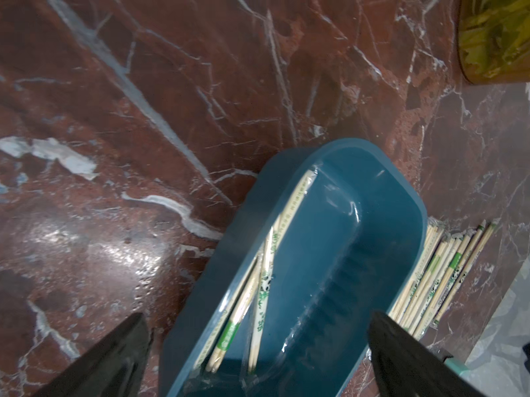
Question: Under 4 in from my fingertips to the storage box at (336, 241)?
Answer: no

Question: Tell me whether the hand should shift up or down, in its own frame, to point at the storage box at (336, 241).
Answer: down

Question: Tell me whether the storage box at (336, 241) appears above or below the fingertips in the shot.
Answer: above

